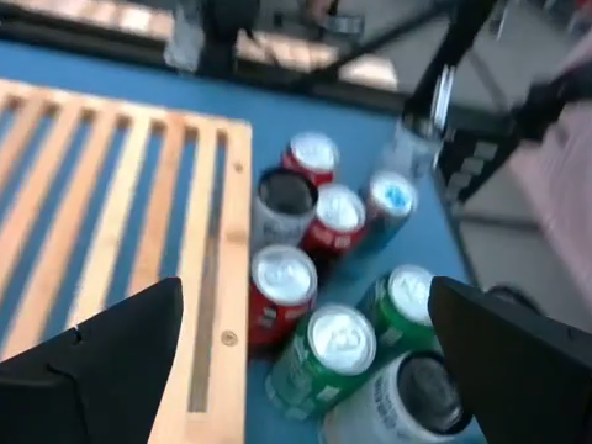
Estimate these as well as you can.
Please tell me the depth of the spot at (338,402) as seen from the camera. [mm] I'd estimate 320 millimetres.
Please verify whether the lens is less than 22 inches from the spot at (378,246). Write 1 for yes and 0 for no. 1
